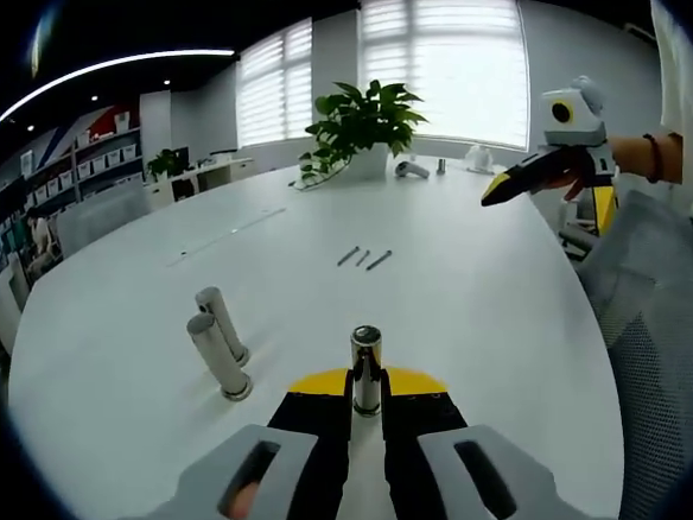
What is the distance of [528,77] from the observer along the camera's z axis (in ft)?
4.270

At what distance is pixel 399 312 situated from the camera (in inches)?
8.93

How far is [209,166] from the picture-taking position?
9.051 ft

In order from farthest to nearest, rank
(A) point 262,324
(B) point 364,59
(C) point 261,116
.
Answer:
(C) point 261,116, (B) point 364,59, (A) point 262,324

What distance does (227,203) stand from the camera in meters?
0.664

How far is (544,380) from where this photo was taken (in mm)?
132

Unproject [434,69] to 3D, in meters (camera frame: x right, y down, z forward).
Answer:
(0.802, -1.806, 1.760)

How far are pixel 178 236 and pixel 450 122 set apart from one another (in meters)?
2.345

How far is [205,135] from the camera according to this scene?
4050mm

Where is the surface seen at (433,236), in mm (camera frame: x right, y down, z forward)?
(138, -37, 380)

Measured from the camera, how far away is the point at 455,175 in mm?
960

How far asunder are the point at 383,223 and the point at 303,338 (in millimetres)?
285

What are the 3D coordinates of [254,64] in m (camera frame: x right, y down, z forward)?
(-1.488, -3.012, 2.834)

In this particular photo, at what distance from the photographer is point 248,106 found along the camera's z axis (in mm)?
3214

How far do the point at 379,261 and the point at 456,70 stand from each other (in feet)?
7.877

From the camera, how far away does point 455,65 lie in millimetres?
1641

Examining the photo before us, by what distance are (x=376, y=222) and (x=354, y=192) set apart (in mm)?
240

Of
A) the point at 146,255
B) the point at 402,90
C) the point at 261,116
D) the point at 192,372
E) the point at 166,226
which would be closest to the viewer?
the point at 192,372

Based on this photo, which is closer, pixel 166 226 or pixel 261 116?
pixel 166 226

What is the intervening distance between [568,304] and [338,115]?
2.859 ft

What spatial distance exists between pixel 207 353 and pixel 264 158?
12.438 ft

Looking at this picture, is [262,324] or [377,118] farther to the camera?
[377,118]
